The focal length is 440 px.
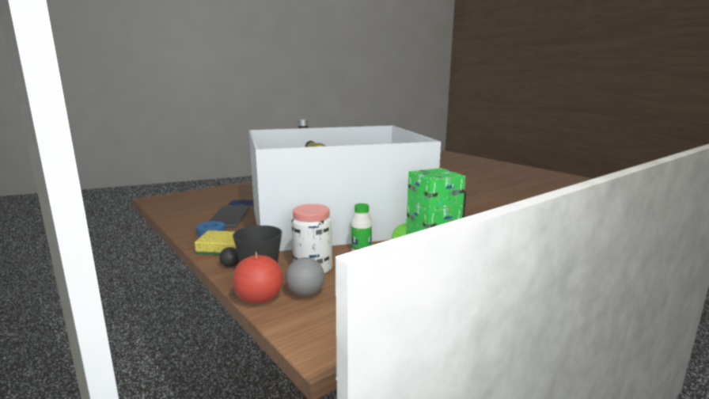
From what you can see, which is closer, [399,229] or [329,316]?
[329,316]

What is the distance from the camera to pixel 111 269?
7.697 feet

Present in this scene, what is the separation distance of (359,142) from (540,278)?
27.01 inches

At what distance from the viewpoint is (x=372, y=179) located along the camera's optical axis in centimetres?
94.2

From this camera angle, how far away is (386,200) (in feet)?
3.168

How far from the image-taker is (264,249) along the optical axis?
2.570ft

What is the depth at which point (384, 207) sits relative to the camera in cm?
96.9

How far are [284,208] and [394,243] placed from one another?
1.610ft

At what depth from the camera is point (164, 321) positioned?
186.9cm

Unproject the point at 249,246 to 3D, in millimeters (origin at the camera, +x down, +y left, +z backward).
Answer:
(84, 187, -775)

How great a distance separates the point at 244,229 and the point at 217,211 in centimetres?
35.3

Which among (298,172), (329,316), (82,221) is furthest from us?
(298,172)

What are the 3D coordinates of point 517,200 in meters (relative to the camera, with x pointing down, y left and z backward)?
(0.004, -0.484, -1.296)

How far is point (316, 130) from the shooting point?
117.7 centimetres

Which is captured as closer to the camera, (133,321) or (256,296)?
(256,296)

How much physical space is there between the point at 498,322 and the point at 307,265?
0.307 metres

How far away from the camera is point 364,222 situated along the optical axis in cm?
88.1

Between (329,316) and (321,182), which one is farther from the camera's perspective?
(321,182)

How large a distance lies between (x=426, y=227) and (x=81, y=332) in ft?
1.704

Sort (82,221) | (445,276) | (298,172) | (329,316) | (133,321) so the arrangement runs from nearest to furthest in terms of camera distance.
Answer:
1. (82,221)
2. (445,276)
3. (329,316)
4. (298,172)
5. (133,321)

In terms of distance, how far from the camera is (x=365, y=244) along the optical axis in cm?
89.5

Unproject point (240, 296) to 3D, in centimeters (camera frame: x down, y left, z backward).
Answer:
(15.5, 18.2, -69.7)

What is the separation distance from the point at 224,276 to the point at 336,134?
1.760ft
